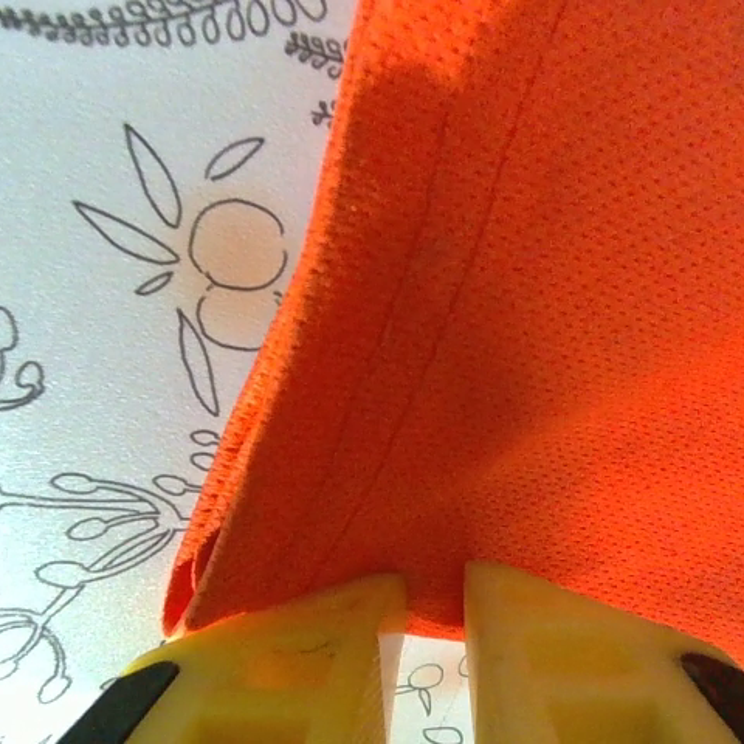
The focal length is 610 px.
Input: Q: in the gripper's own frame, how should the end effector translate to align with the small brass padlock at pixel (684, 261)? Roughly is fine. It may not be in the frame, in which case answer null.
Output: null
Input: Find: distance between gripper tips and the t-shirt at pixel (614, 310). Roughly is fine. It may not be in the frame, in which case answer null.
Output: 5cm.
